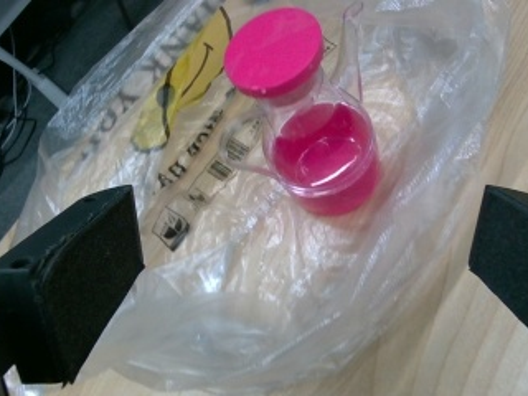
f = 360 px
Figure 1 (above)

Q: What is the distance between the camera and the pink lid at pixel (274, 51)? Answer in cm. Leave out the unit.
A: 14.3
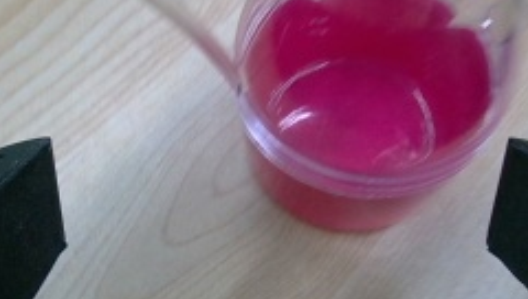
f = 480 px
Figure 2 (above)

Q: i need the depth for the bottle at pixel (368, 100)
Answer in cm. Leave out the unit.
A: 15.6
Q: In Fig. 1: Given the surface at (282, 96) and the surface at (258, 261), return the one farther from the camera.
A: surface at (258, 261)
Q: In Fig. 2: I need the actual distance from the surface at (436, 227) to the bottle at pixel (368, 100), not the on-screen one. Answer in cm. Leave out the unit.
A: 4.4
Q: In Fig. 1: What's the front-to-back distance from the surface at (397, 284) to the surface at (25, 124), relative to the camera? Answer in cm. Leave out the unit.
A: 145.7
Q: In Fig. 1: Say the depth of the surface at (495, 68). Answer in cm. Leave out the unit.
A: 18.4
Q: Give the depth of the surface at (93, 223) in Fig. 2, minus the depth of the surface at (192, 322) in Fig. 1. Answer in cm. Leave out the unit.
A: -8.3
